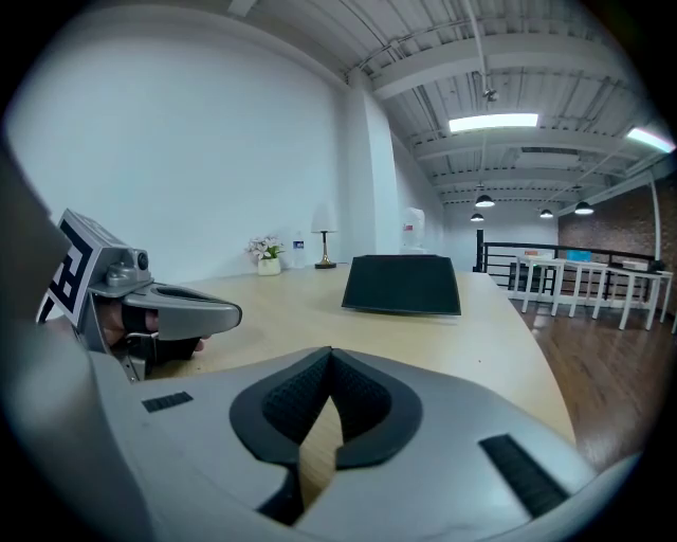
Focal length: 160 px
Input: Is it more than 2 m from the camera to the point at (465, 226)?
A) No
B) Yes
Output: B
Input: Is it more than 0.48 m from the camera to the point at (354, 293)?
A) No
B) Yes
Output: A
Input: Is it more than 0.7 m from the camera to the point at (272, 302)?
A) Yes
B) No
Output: B
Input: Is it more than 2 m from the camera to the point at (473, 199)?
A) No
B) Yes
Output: B
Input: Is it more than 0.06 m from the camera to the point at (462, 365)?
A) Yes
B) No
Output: A
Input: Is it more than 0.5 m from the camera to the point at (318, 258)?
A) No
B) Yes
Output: B
